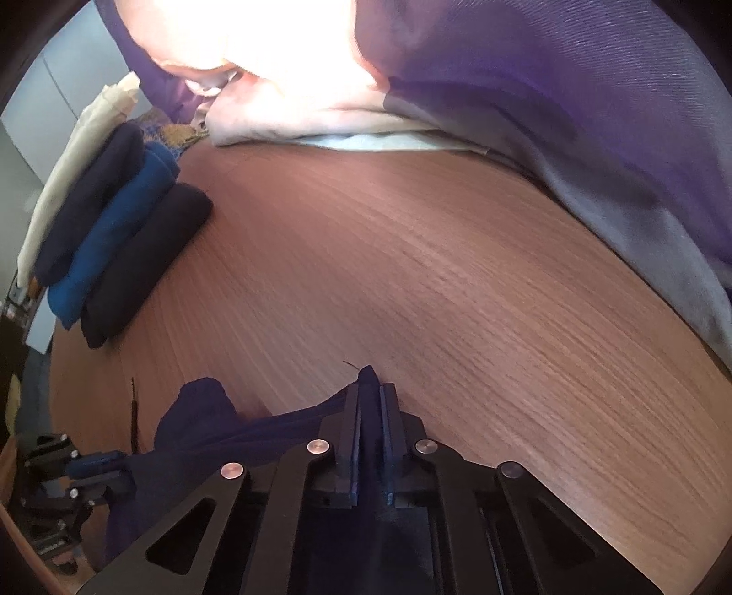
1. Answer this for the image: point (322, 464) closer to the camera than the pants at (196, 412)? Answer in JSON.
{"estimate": true}
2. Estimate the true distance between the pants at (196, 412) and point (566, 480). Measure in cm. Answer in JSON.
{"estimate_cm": 20.2}
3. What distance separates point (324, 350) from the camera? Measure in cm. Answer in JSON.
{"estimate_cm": 15.1}
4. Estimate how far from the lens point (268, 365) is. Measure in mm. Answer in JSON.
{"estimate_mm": 153}
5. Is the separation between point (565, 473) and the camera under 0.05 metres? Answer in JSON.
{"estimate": false}
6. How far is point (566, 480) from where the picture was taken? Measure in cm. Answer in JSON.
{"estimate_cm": 9.4}
